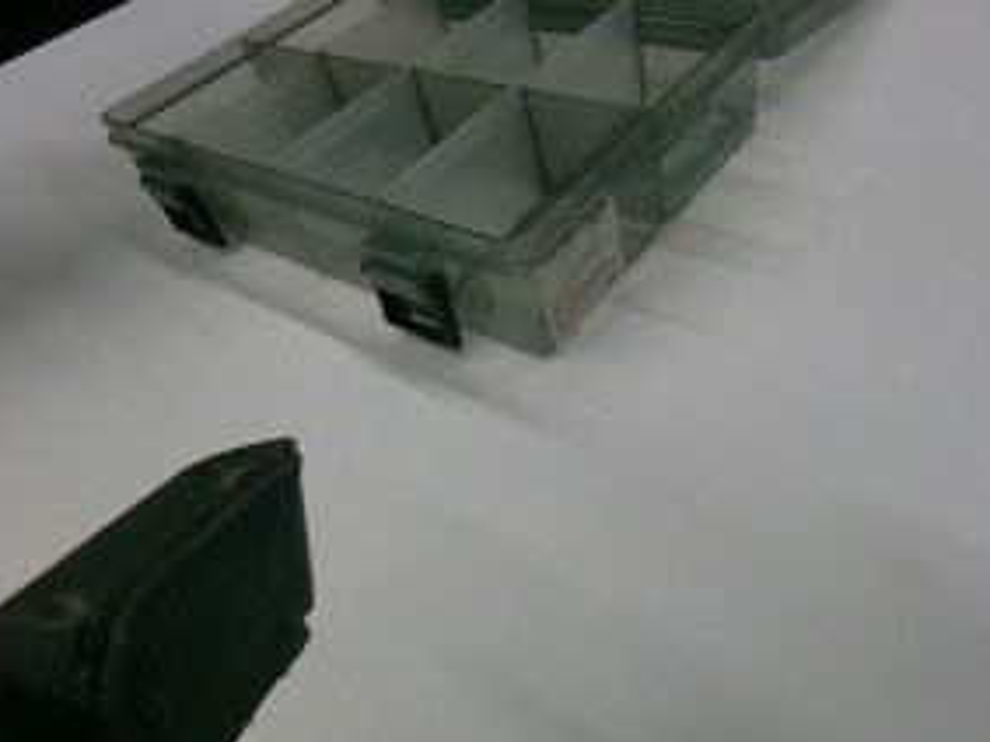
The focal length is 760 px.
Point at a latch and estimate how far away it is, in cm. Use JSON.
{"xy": [404, 271], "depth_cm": 19.8}
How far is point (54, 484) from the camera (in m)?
0.212
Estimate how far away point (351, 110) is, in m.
0.239
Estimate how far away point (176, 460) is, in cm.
21.0
